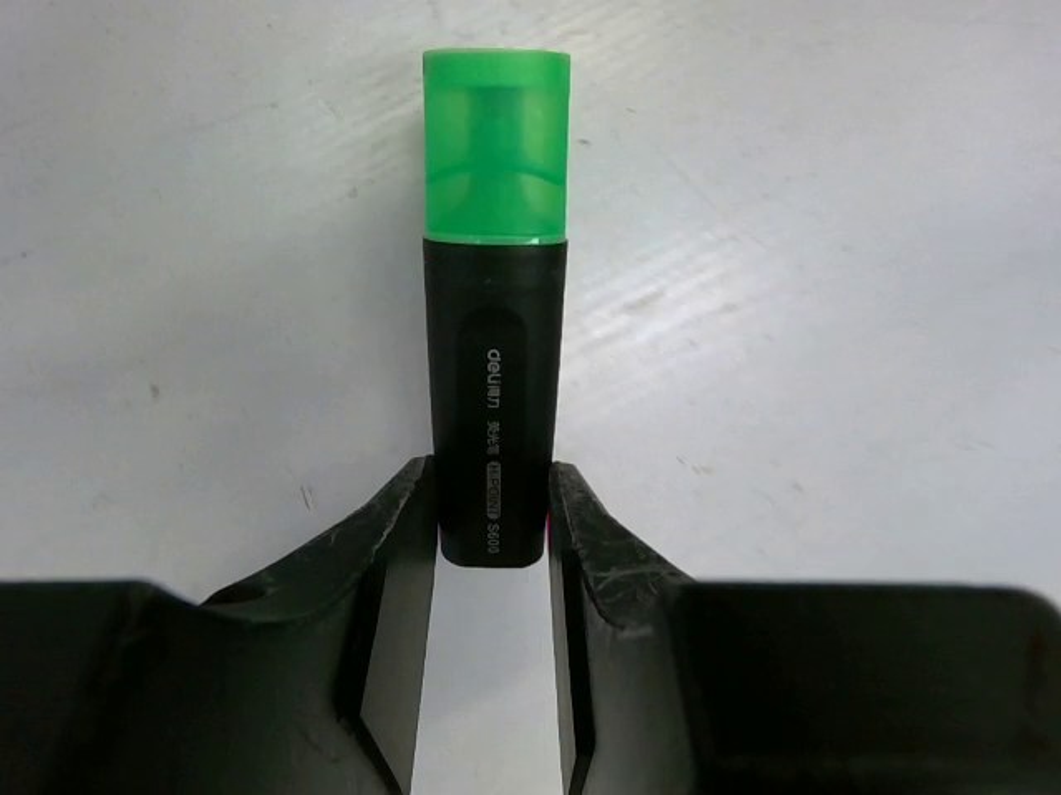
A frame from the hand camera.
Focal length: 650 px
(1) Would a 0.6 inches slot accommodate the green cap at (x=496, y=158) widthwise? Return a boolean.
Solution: False
